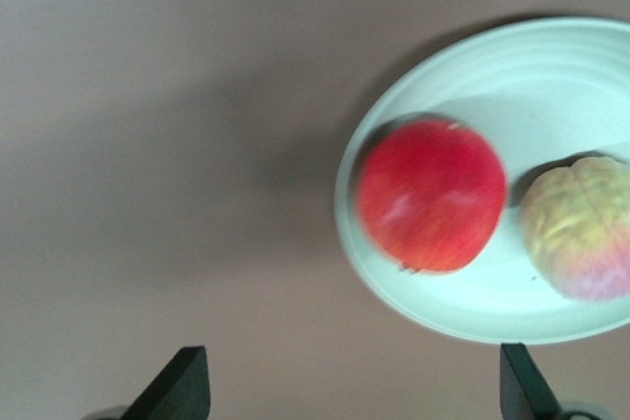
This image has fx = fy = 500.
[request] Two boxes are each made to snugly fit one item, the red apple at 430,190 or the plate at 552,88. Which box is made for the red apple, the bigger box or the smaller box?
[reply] The smaller box.
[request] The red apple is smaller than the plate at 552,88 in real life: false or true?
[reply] True.
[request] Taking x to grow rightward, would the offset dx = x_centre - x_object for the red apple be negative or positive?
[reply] Negative.
